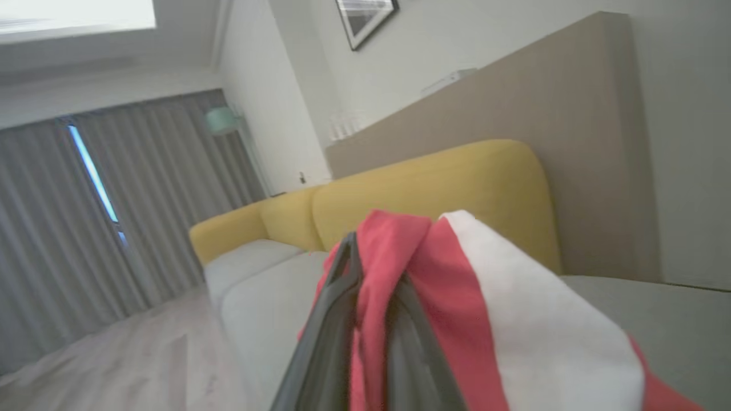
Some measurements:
Relative to the spot at pixel 272,271, the spot at pixel 148,310 is further back by 4.6 ft.
The spot at pixel 77,136 has a depth from the camera of 8.5 ft.
The distance between the lens and the spot at pixel 263,351 is 2.4 ft.
In the comparison between the spot at pixel 351,219 and the spot at pixel 236,275, the closer to the camera is the spot at pixel 351,219.
The distance from the camera to the spot at pixel 245,43 is 7.4 ft.
